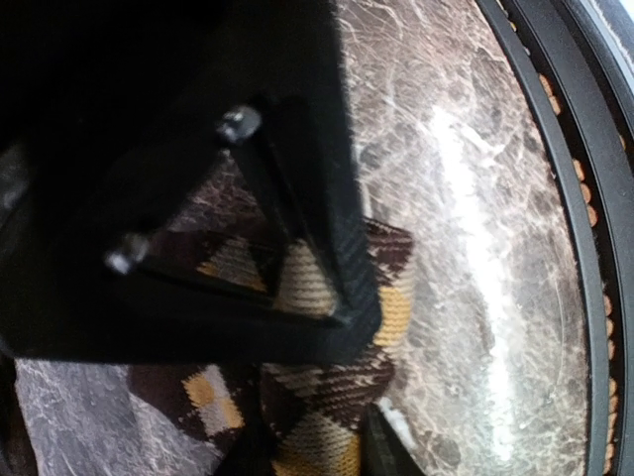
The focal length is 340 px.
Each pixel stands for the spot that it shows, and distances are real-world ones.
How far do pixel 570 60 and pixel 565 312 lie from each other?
0.100 metres

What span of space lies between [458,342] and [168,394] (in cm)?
10.3

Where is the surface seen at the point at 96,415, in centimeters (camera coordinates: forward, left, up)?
(12.1, 9.8, -8.1)

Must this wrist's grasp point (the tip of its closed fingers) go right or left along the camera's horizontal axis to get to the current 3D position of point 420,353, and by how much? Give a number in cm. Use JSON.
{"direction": "right", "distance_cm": 3.3}

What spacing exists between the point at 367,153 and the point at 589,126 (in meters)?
0.090

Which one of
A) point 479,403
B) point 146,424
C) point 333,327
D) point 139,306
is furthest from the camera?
point 146,424

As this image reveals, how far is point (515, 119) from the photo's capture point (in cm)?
10.1

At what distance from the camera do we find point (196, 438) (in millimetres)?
108

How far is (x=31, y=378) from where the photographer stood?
5.23 inches

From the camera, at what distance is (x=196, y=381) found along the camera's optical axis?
10.6cm

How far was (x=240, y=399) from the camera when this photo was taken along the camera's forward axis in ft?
0.323

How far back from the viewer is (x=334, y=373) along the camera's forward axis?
0.075 m

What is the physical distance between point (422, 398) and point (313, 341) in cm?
5.6

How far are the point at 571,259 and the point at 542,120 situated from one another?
5.1cm

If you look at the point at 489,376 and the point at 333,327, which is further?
the point at 489,376

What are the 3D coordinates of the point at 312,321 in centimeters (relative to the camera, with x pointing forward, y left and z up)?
(6.8, -0.1, -1.7)

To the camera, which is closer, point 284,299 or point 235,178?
point 284,299

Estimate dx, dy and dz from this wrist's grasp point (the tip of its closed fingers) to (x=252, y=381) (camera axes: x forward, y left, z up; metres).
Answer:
(0.005, 0.019, 0.009)

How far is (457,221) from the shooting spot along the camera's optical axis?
4.01 inches

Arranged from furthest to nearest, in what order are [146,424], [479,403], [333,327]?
[146,424], [479,403], [333,327]

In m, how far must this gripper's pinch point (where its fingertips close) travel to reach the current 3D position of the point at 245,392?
0.023

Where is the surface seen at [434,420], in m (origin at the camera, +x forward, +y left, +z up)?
(0.096, -0.041, -0.059)

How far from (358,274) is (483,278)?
5.4cm

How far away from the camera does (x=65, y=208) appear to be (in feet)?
0.097

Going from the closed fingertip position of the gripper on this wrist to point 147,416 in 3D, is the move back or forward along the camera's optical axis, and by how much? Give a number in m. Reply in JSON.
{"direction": "forward", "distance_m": 0.025}

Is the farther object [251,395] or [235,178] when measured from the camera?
[235,178]

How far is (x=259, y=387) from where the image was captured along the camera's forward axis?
95mm
